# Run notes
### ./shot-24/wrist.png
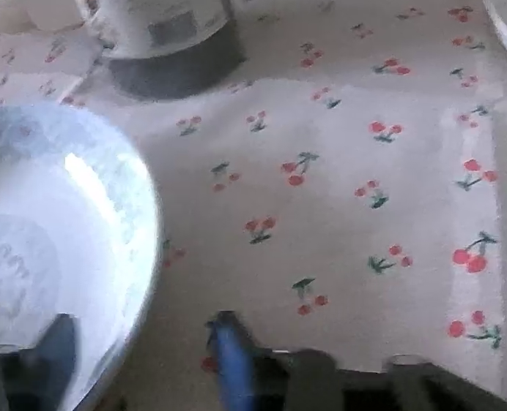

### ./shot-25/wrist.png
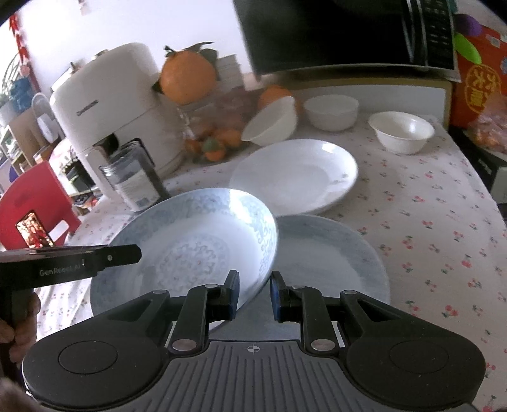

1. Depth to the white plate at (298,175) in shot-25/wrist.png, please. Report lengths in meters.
0.344
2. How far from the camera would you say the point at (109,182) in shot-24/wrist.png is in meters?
0.196
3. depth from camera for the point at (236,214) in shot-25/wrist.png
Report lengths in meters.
0.202
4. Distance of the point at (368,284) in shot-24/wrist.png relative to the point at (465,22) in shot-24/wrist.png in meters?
0.167
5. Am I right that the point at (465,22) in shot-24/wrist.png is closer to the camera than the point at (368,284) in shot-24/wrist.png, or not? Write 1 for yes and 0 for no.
0
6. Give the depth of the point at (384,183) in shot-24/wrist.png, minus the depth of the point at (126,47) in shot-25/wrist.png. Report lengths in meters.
-0.098
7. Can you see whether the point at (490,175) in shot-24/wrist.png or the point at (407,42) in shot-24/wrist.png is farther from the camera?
point at (407,42) in shot-24/wrist.png
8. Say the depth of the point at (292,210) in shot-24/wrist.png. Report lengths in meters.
0.200
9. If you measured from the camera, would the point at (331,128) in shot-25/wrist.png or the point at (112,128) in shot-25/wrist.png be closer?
point at (112,128) in shot-25/wrist.png
